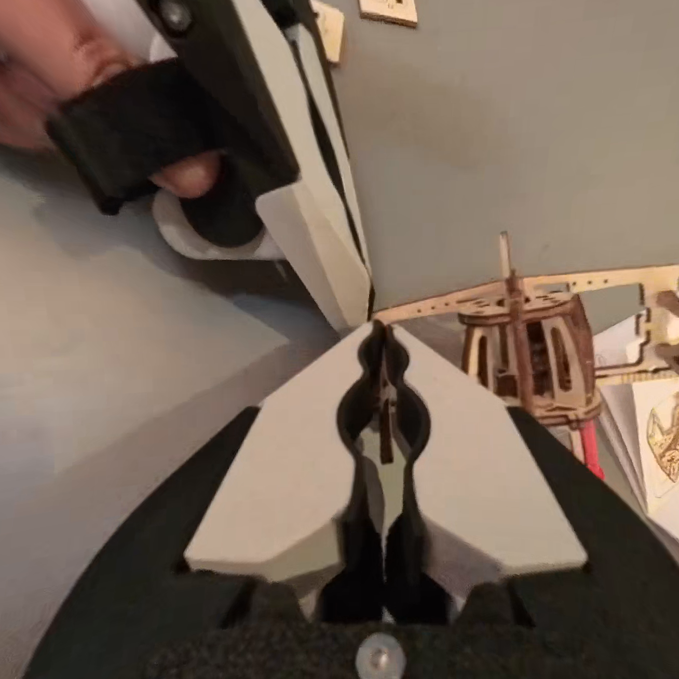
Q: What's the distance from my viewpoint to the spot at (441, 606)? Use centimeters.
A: Looks like 15.2 cm.
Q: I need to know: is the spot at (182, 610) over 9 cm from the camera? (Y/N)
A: N.
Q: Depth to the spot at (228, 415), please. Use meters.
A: Somewhere near 0.160 m.
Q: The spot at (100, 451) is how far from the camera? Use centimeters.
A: Somewhere near 14.9 cm.
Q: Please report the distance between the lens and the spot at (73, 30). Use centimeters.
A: The spot at (73, 30) sits about 10.9 cm away.
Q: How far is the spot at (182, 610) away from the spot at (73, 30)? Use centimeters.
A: Around 12.4 cm, point to point.
